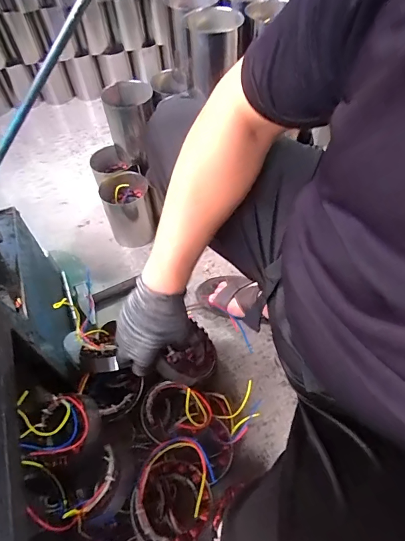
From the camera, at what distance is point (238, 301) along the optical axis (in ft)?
2.737

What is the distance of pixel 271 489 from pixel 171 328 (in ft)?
0.859

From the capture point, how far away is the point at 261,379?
0.781 m

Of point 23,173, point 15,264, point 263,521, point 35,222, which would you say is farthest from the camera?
point 23,173

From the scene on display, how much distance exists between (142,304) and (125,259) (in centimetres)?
49.2

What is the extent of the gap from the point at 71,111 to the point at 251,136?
119.9 centimetres

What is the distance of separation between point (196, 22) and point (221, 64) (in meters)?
0.119

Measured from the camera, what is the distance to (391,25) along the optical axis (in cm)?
21.9

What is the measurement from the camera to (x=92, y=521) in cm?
53.4

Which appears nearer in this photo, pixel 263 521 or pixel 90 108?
pixel 263 521

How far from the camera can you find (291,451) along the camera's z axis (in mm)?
345

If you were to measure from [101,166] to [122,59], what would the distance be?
633mm

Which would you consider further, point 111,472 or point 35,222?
point 35,222

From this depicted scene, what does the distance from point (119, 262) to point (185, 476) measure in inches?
22.31

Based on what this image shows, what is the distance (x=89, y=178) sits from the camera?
3.963 ft

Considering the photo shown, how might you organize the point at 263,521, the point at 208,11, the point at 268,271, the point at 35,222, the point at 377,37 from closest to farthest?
the point at 377,37 < the point at 263,521 < the point at 268,271 < the point at 208,11 < the point at 35,222

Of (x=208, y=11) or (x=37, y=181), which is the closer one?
(x=208, y=11)

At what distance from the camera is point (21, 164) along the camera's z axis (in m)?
1.193

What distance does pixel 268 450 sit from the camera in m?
0.705

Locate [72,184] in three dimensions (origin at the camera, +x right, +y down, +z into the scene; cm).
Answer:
(-40.6, -27.0, 118.5)

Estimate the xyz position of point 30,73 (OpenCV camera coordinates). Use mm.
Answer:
(-634, -725, 1404)

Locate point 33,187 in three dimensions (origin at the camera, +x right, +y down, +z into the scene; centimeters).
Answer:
(-51.1, -25.0, 114.7)

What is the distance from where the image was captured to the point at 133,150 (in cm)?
108.9
